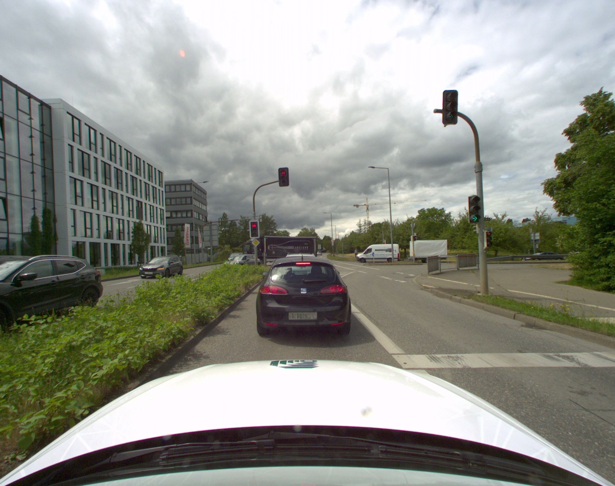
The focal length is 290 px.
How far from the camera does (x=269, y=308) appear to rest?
190 inches

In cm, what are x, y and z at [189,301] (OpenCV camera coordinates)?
(-267, 130, 628)

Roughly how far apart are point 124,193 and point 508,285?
150 feet

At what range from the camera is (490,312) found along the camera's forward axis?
713 cm

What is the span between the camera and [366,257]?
40587mm

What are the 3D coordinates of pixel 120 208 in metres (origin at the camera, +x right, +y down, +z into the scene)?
(-26.54, -4.81, 39.17)

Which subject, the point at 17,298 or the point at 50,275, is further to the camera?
the point at 50,275

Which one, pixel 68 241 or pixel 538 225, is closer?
pixel 68 241

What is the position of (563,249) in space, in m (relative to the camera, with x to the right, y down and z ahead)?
(10.60, 0.30, 12.72)

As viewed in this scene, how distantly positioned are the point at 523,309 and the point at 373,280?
353 inches

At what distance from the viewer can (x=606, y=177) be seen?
10.6 meters

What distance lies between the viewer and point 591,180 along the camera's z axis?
10699 millimetres

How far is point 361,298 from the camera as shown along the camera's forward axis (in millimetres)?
9564

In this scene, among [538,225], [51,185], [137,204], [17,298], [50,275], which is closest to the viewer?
[17,298]

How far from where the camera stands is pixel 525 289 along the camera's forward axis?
35.6ft

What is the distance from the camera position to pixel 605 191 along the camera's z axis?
1098cm

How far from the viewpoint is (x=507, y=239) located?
140 ft

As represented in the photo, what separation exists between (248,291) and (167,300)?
3.77 m

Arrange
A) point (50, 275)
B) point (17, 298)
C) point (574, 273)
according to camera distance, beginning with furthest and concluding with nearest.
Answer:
1. point (574, 273)
2. point (50, 275)
3. point (17, 298)

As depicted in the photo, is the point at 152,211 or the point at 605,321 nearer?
the point at 605,321

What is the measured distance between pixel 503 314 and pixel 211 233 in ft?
131

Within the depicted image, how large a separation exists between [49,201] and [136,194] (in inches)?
602

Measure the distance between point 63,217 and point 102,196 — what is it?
301 inches
